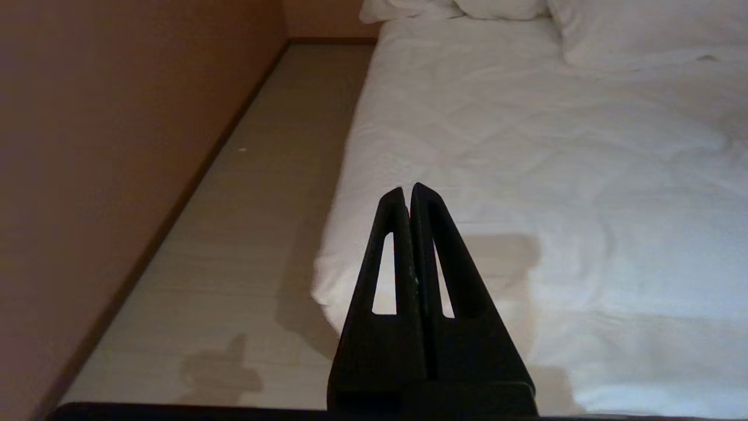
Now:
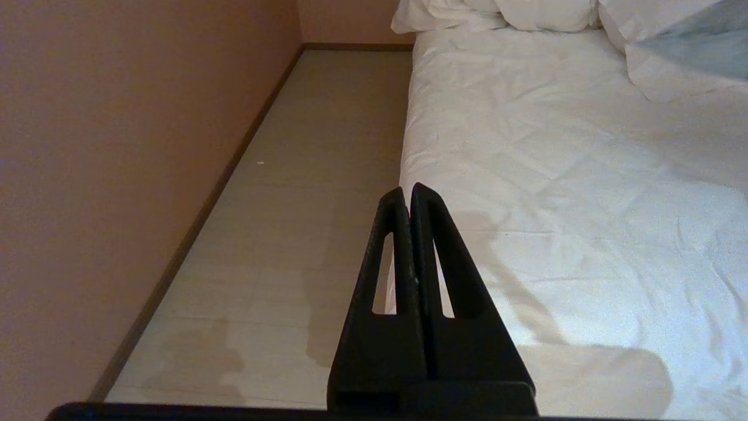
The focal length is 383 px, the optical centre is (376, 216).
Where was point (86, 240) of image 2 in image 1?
[67, 211]
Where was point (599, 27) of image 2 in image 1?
[549, 15]
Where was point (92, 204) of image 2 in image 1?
[73, 178]
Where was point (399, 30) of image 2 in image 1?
[366, 20]
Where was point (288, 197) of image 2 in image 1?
[267, 181]
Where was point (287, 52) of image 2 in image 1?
[272, 45]
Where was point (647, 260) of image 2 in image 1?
[539, 208]
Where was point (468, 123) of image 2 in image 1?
[409, 98]
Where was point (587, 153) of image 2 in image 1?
[509, 123]
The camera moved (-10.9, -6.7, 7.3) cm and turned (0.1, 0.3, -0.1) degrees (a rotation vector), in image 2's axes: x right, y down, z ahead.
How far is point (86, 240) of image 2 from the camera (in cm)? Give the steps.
Match in image 1: (67, 211)
Lens distortion: small
Without the rotation = (67, 211) rotated by (-0.1, -0.3, 0.1) degrees = (64, 211)
Shift in y = 211 - 240 = -29 px
Pixels from centre = 211 - 216 = -5 px
Depth = (focal length × move down - pixels from centre × move ahead) / shift = (383 × (-6.7) - (-5) × 7.3) / (-29) = (-2566.1 - (-36.5)) / (-29) = -2529.6 / (-29) = 87.2 cm
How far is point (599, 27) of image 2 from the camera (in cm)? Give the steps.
Match in image 1: (549, 15)
Lens distortion: small
Without the rotation = (549, 15) rotated by (-0.1, -0.3, 0.1) degrees = (547, 17)
Shift in x = 547 - 599 = -52 px
Pixels from centre = 547 - 376 = 171 px
Depth = (focal length × move right - pixels from centre × move ahead) / shift = (383 × (-10.9) - 171 × 7.3) / (-52) = (-4174.7 - 1248.3) / (-52) = -5423 / (-52) = 104.3 cm
